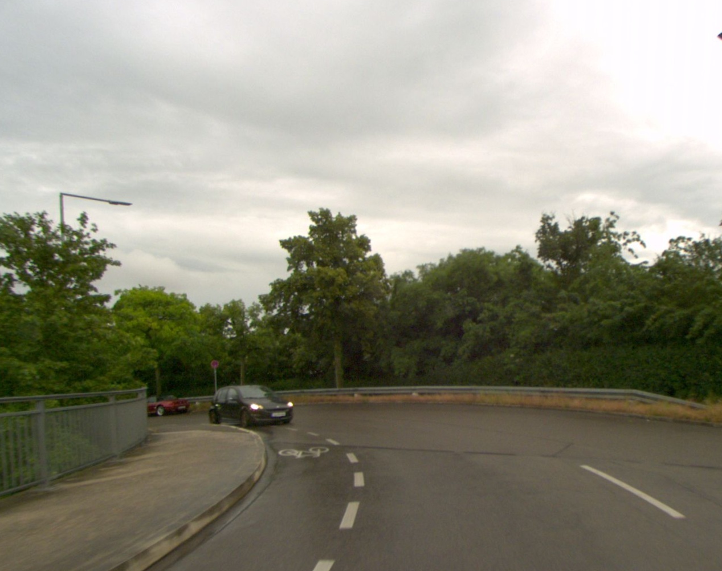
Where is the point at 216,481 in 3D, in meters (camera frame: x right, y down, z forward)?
(-2.11, 2.93, 7.82)

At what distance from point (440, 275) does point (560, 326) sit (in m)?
8.58

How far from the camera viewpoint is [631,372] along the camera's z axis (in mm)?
17352

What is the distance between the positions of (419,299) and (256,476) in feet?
65.4

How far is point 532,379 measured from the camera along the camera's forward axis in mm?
22336

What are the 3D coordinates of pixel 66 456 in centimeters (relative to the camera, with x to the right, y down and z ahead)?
(-398, 239, 762)

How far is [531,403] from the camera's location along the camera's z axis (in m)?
18.5

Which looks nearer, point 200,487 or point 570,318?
point 200,487

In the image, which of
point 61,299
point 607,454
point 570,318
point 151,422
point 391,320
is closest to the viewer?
point 607,454

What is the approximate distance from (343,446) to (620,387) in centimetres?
1157

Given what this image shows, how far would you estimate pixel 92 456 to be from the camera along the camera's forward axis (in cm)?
837

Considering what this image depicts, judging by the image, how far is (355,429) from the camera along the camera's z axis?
50.6 ft

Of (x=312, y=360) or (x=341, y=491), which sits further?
(x=312, y=360)

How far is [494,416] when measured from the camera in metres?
16.9

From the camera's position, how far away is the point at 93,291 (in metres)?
14.6

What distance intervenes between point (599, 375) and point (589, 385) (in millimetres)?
742

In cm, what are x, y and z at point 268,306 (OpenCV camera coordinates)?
(-474, 123, 2948)

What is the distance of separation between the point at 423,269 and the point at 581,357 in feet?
38.4

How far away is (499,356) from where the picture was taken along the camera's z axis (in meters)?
24.2

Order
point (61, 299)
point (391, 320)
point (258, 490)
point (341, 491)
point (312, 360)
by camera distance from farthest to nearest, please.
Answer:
point (312, 360)
point (391, 320)
point (61, 299)
point (258, 490)
point (341, 491)

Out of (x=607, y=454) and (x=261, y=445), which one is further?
(x=261, y=445)

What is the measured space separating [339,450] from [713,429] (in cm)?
909

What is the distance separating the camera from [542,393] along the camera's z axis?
18419 millimetres
